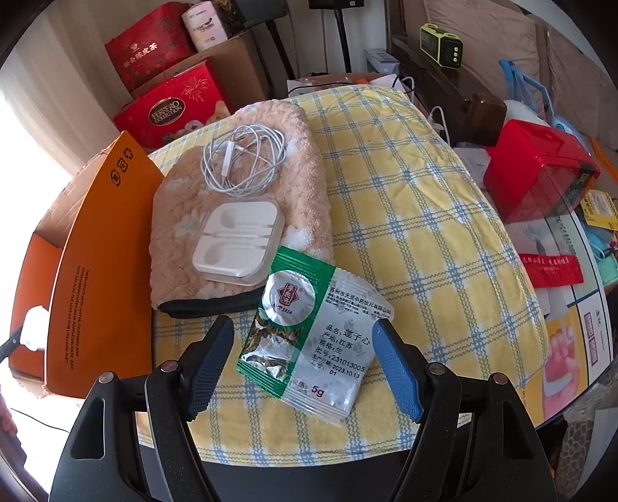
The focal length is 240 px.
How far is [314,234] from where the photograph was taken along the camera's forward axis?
142 mm

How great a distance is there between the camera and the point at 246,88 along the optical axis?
22.08 inches

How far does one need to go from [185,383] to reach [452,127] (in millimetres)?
531

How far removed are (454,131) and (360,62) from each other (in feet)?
2.378

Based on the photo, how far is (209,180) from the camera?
16.4 cm

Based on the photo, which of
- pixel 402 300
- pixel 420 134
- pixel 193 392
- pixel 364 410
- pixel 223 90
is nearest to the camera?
pixel 193 392

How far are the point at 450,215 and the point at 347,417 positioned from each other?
160 mm

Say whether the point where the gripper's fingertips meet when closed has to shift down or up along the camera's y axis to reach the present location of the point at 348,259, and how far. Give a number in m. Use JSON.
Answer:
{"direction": "up", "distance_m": 0.034}

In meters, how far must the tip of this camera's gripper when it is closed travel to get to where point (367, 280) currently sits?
0.050

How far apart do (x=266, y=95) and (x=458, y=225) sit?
2.394 ft

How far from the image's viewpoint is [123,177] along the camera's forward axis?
0.516 ft

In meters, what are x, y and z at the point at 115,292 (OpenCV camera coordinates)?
(-0.136, 0.027, 0.130)

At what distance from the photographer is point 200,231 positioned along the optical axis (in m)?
0.171

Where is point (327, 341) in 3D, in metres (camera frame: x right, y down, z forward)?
(0.013, 0.046, 0.122)

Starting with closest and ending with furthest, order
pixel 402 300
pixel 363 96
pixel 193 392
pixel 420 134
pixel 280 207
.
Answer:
pixel 193 392, pixel 402 300, pixel 280 207, pixel 420 134, pixel 363 96

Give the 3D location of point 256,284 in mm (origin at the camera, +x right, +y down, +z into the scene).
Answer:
(-29, 17, 143)

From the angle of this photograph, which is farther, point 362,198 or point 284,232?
point 362,198

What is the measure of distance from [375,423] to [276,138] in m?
0.212

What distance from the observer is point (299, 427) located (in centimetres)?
11.3

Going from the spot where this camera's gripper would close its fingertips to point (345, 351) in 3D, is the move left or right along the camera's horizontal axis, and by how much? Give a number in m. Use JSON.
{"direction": "right", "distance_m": 0.021}

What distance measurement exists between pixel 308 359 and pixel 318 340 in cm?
1.2

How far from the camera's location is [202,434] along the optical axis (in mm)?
117

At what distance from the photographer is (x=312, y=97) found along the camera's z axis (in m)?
0.275

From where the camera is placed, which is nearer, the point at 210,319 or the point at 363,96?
the point at 210,319

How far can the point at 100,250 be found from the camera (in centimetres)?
12.3

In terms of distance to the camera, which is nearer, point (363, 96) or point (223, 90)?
point (363, 96)

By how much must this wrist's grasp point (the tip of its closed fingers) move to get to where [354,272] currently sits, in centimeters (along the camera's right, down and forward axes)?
(3.2, -2.5, 2.5)
